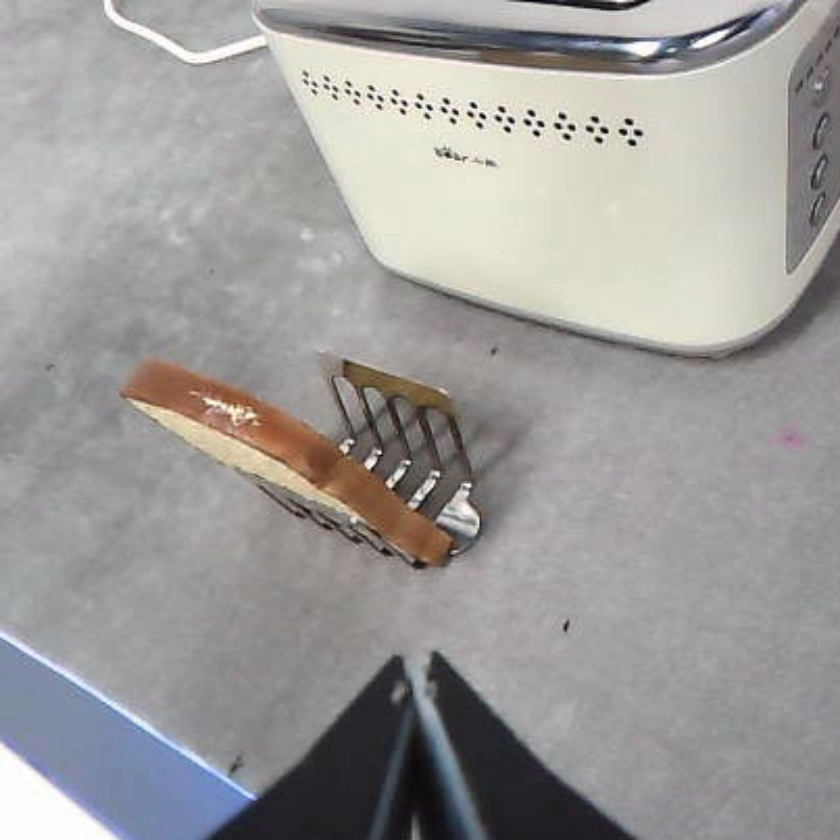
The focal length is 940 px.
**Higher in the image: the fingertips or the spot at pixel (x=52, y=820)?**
The fingertips.

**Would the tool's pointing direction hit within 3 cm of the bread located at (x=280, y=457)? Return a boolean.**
False

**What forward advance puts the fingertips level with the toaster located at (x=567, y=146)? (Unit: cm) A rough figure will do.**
29 cm.

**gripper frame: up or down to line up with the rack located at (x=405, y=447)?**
Down.

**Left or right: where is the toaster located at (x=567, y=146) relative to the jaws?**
Right.

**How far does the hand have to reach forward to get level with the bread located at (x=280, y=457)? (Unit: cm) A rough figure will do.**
21 cm.

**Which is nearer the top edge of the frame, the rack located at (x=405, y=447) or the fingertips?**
The rack located at (x=405, y=447).

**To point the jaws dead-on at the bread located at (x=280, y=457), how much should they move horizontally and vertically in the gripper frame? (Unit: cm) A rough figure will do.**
5 cm to the left, 3 cm down.

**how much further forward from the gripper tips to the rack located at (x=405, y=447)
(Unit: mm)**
356 mm.

